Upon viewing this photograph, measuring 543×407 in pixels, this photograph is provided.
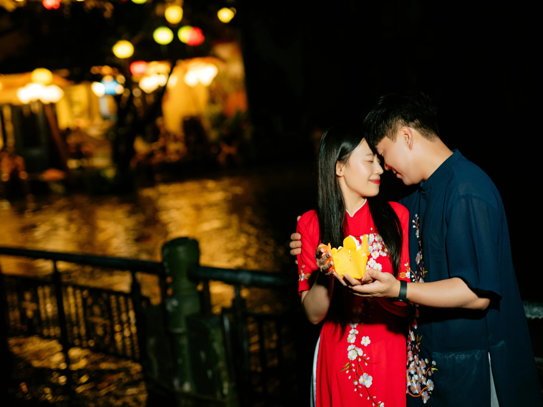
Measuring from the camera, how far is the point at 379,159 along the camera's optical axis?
7.64 ft

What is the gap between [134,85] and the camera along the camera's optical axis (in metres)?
17.6

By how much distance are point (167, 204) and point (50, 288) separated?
28.1ft

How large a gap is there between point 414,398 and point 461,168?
1.02 m

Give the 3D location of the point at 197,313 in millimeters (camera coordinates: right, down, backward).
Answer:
(-603, 897, -4034)

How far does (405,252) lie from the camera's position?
2.29m

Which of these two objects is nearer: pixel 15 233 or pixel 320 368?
pixel 320 368

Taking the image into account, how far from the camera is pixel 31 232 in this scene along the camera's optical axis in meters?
12.2

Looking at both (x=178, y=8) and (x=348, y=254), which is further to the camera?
(x=178, y=8)

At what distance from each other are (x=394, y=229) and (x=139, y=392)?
3.43 metres

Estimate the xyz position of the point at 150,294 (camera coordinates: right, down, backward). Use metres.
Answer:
(-1.81, 1.36, -7.45)

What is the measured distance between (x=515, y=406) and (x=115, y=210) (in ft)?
44.6

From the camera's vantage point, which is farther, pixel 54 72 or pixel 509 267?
pixel 54 72

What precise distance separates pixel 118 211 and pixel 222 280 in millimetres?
11327

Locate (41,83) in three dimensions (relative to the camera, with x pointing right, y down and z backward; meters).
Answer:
(-8.29, -4.33, -18.04)

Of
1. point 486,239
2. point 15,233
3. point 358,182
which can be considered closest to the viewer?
point 486,239

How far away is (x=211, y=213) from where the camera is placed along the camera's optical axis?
12551 millimetres

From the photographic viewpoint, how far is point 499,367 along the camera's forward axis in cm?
195

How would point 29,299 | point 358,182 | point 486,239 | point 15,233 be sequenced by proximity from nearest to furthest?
point 486,239
point 358,182
point 29,299
point 15,233

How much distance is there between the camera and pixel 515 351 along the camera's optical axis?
198 cm

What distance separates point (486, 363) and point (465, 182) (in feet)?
2.39

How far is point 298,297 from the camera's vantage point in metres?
3.78

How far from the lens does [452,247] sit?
1923mm
